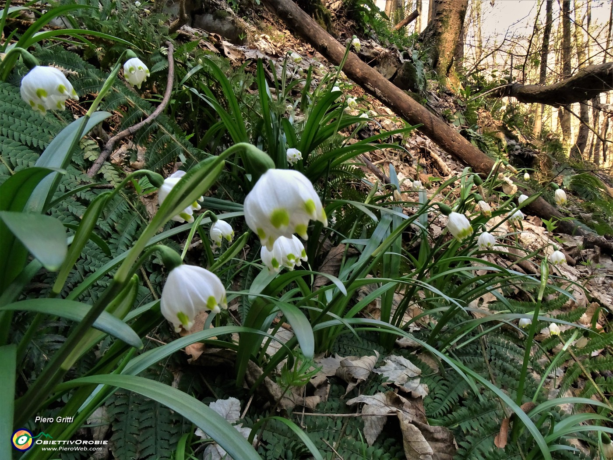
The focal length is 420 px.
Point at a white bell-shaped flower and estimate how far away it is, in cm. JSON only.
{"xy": [282, 206], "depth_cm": 12.6}
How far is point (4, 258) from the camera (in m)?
0.158
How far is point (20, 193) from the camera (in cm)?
15.1
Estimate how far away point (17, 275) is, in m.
0.163
